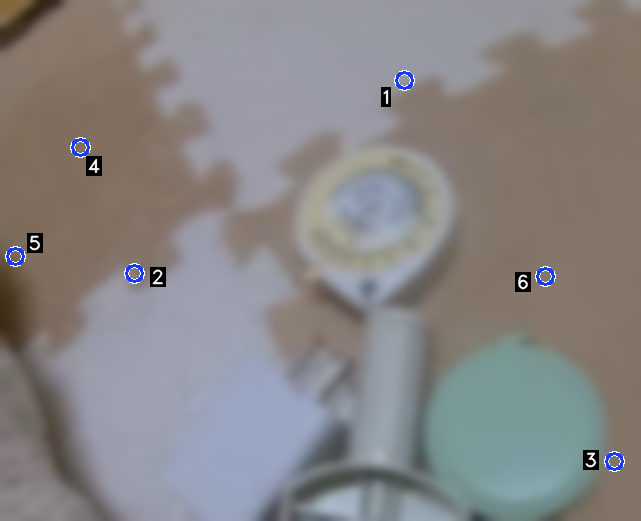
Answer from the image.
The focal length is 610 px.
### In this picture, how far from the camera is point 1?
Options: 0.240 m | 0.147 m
0.240 m

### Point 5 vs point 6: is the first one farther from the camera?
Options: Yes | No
Yes

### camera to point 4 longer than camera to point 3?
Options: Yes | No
Yes

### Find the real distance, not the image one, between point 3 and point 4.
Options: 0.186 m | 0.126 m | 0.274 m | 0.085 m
0.274 m

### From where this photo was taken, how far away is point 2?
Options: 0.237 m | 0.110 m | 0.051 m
0.237 m

